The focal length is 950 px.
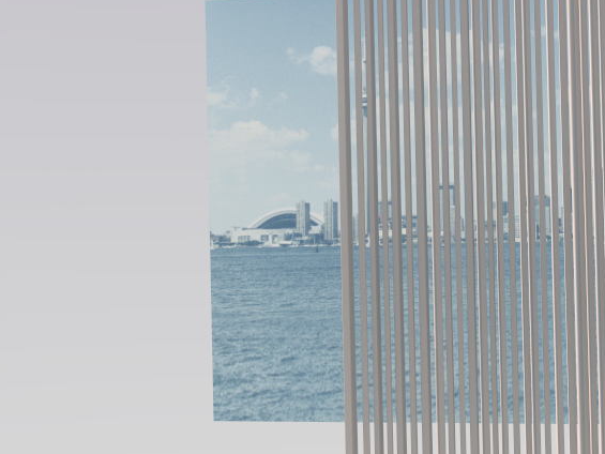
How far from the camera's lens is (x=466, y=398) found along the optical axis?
103 feet

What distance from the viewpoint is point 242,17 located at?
33.3 m

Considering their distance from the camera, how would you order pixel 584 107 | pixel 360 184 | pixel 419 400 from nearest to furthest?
pixel 360 184, pixel 584 107, pixel 419 400

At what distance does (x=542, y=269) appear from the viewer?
216 centimetres

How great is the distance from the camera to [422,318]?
207 centimetres

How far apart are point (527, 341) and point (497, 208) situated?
0.31 metres

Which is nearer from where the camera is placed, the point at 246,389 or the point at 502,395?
the point at 502,395

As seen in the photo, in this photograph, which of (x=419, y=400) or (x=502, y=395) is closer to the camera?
(x=502, y=395)

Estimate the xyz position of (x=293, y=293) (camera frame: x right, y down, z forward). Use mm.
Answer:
(-286, 2301, 32699)

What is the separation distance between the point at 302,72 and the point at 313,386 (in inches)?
424

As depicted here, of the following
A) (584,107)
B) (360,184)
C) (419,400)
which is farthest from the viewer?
(419,400)

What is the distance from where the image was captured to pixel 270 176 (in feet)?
108

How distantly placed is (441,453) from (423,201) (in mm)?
555

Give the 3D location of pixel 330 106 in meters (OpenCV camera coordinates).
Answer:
(0.96, -4.12, 32.54)

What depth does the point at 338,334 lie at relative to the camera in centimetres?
3233

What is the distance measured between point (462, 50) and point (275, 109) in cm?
3112

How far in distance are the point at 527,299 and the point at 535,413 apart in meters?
0.26

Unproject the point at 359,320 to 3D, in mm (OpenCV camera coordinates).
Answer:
(1929, 3183, 32160)

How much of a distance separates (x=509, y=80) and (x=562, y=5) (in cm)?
23

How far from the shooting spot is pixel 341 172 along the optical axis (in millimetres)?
2024

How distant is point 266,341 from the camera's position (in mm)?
32898

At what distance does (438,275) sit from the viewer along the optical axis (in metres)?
2.08

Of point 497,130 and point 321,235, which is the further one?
point 321,235
